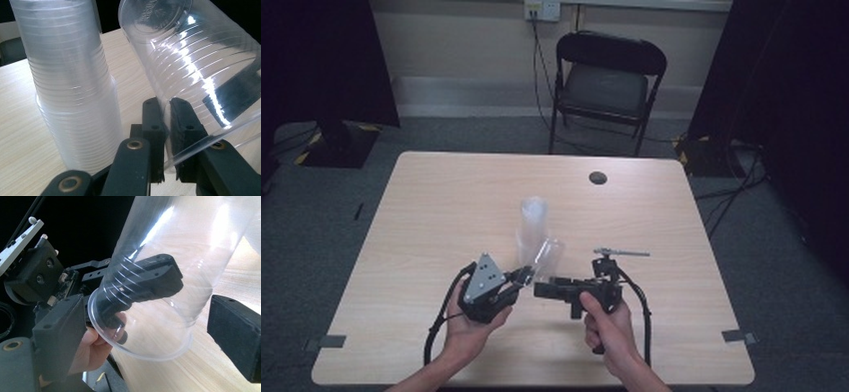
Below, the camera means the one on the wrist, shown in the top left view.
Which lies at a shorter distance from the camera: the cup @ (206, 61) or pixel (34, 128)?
the cup @ (206, 61)
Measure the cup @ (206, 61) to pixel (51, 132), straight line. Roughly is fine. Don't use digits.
one hundred fifty-five millimetres
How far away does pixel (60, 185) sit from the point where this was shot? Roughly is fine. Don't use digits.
fifty-eight millimetres
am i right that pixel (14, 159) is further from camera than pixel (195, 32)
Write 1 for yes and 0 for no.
1
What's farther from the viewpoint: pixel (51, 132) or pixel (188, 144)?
pixel (51, 132)
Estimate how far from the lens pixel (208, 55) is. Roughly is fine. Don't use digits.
ninety-one millimetres
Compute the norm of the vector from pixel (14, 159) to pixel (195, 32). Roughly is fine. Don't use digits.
two hundred forty-five millimetres
